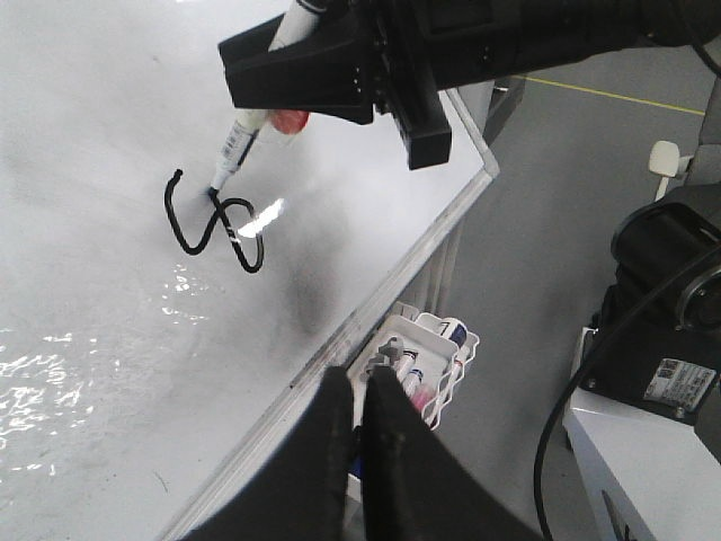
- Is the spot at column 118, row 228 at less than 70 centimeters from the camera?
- yes
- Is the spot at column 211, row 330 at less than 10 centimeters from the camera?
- no
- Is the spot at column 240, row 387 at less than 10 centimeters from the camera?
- no
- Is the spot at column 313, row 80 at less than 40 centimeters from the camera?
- yes
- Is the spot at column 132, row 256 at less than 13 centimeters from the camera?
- no
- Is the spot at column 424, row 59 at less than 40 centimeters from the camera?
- yes
